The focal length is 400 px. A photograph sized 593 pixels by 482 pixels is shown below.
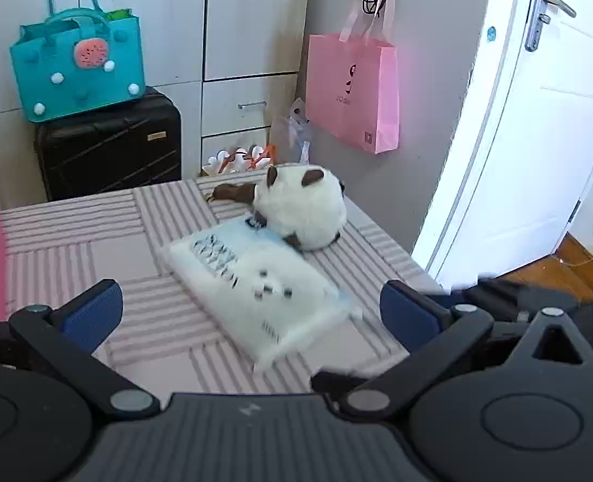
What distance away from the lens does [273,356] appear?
263 mm

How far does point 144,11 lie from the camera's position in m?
0.865

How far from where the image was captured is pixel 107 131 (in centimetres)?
79.9

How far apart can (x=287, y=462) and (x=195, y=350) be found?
0.778 feet

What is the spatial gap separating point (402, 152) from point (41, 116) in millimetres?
858

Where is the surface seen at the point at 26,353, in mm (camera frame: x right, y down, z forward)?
(-57, 27, 71)

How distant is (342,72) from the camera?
97.6 centimetres

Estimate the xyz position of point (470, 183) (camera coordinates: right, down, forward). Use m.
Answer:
(0.434, -0.130, 0.932)

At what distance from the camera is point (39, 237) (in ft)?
1.046

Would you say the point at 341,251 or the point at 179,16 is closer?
the point at 341,251

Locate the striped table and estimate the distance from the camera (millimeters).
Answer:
(114, 256), 323 millimeters

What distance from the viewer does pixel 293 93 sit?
51.29 inches

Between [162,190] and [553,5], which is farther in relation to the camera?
[553,5]

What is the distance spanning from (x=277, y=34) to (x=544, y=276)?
1.377 m

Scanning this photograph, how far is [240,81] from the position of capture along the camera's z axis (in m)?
1.167

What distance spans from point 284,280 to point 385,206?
80.7 cm

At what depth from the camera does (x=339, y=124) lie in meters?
1.030

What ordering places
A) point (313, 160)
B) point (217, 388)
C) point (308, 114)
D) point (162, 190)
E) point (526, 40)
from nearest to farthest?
point (217, 388)
point (162, 190)
point (526, 40)
point (308, 114)
point (313, 160)
